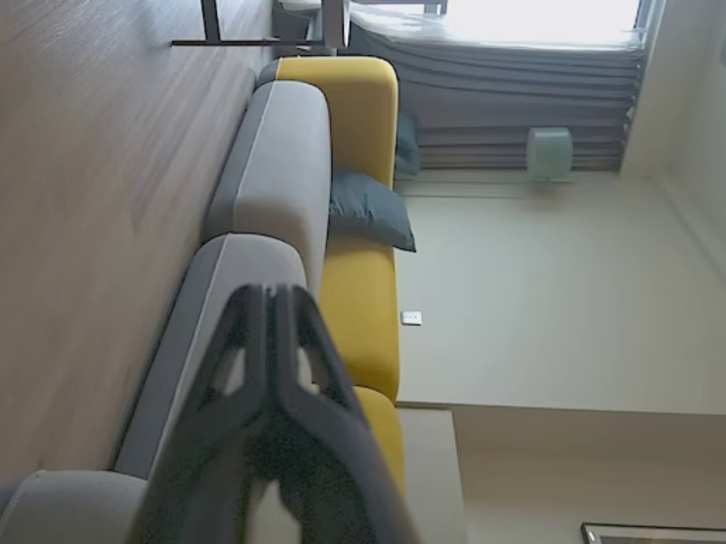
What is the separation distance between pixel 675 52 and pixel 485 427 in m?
2.238

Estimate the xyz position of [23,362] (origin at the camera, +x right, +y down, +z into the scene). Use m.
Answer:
(-0.505, 0.136, 0.987)

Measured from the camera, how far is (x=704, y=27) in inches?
137.94

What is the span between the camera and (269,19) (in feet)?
10.733

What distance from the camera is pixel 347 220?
283.2cm

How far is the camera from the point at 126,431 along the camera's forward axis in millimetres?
1441

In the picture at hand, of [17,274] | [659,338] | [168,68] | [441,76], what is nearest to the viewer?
[17,274]

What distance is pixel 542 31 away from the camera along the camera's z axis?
12.403 ft

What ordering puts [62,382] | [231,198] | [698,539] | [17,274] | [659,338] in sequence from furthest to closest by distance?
[659,338] → [698,539] → [231,198] → [62,382] → [17,274]

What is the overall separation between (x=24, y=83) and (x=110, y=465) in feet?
2.561

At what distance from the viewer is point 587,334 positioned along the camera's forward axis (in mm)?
2905

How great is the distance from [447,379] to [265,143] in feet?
3.722

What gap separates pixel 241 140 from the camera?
93.72 inches

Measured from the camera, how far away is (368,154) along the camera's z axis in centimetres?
308.6

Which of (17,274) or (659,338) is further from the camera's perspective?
(659,338)

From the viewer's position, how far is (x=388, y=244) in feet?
9.477

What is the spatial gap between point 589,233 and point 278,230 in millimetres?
2006

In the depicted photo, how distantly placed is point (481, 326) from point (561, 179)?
1333mm

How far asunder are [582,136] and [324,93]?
5.448 feet

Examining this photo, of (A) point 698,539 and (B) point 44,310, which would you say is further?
(A) point 698,539

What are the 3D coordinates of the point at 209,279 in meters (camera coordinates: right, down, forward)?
(-0.391, 0.018, 1.711)

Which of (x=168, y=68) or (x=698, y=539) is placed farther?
(x=698, y=539)

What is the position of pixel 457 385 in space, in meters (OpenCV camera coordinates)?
(0.344, 0.420, 2.679)
